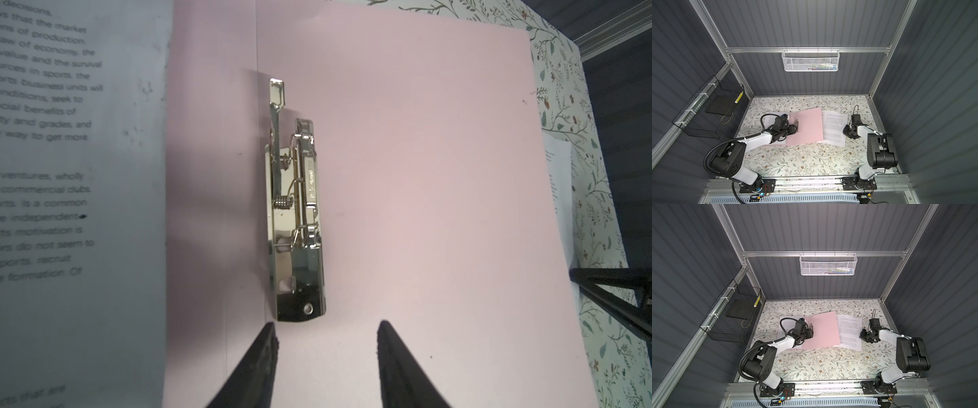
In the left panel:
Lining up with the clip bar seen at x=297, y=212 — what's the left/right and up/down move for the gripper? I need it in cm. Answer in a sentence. The end effector points straight at the clip bar seen at x=297, y=212 after shifting 1.5 cm left and 2.4 cm up.
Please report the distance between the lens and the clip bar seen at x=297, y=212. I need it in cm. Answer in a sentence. Looking through the camera, the clip bar seen at x=297, y=212 is about 13.3 cm away.
